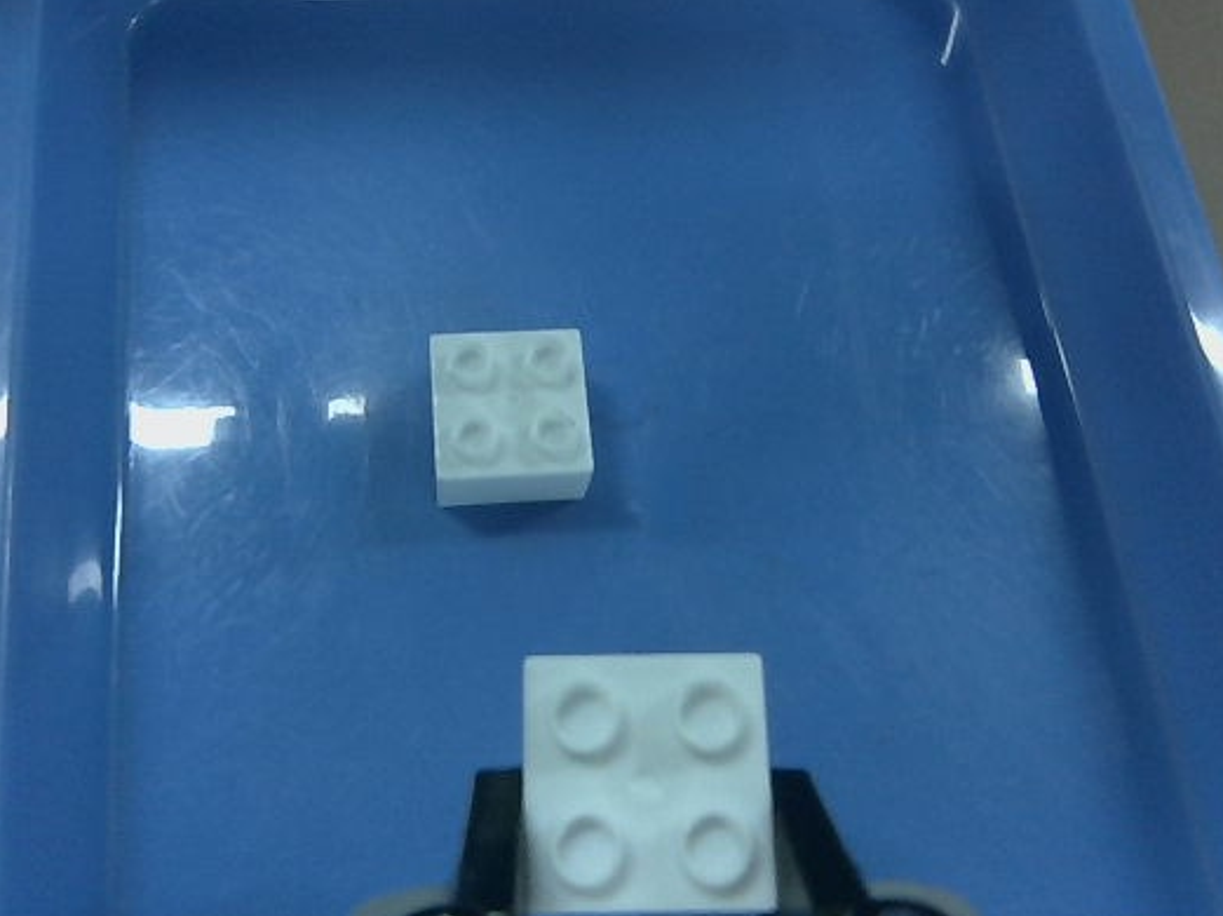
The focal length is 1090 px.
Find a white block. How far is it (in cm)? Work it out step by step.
Location: (646, 748)
Edge pixels: (650, 656), (650, 912)
Apparent span = 912 - 656 = 256 px
True span ≈ 3.1 cm
Depth = focal length * true span / apparent span = 1090 * 3.1 / 256 = 13.2 cm
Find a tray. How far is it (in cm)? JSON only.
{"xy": [829, 156], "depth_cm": 27.3}
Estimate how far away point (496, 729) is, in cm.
21.9
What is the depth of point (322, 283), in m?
0.249
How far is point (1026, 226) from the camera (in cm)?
27.0
